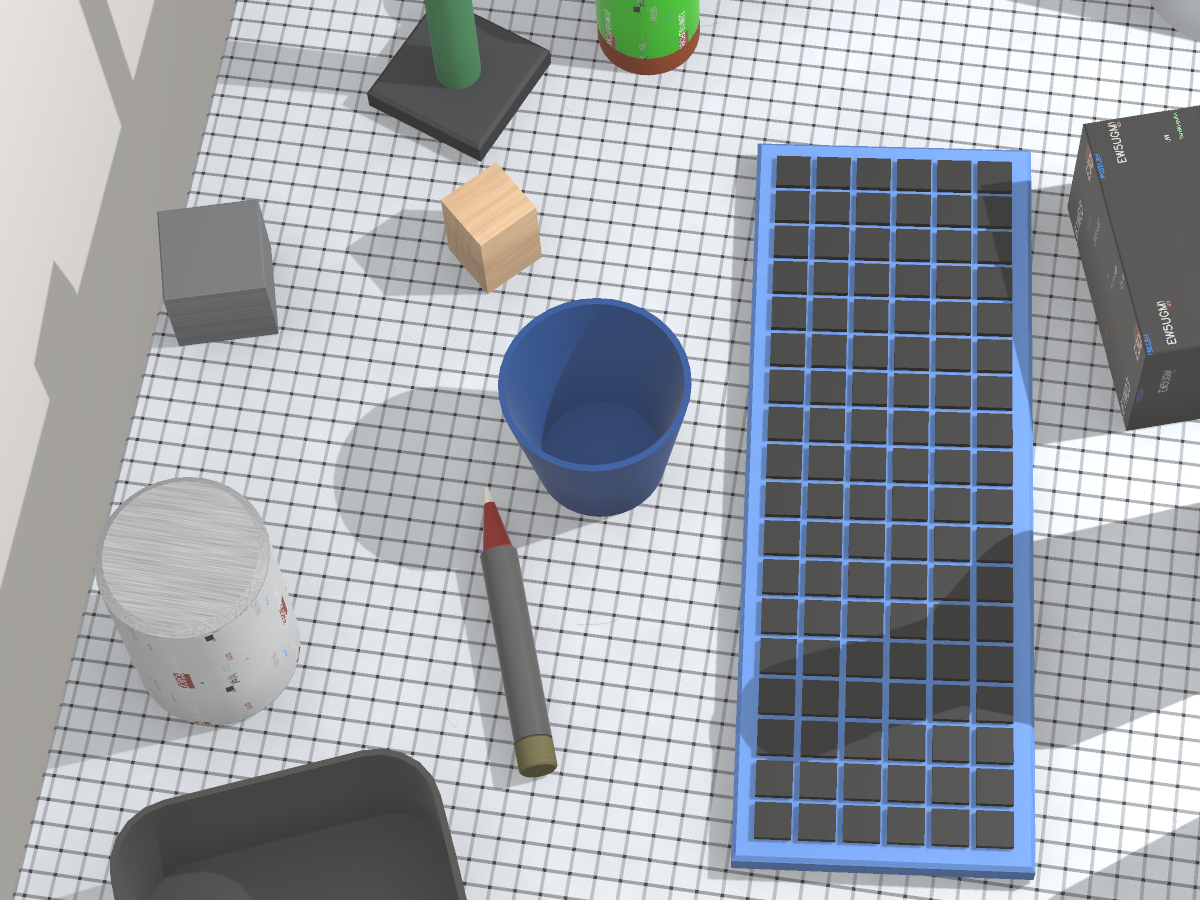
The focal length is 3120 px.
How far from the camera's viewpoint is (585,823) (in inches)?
53.62

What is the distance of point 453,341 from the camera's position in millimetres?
1467

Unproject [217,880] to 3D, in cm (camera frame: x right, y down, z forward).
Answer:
(-16.6, 18.7, 135.4)

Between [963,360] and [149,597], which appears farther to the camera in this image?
[963,360]

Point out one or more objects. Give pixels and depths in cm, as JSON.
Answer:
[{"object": "cup", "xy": [596, 402], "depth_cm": 144.6}, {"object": "marker", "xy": [516, 647], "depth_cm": 138.0}]

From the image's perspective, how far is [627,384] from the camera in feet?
4.69

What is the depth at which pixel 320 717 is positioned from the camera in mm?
1388

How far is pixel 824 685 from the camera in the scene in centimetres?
136.7

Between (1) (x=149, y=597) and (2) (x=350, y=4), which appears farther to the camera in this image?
(2) (x=350, y=4)

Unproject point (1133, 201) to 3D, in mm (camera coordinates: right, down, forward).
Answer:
(239, -111, 1396)

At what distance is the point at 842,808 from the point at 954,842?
5.0 centimetres

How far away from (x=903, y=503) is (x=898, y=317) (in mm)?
95

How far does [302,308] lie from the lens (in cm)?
147.8

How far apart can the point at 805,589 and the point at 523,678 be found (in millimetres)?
131

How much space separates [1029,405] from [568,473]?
0.22 m

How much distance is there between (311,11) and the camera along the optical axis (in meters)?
1.55

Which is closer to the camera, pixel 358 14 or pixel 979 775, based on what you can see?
pixel 979 775

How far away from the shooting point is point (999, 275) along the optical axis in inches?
57.14
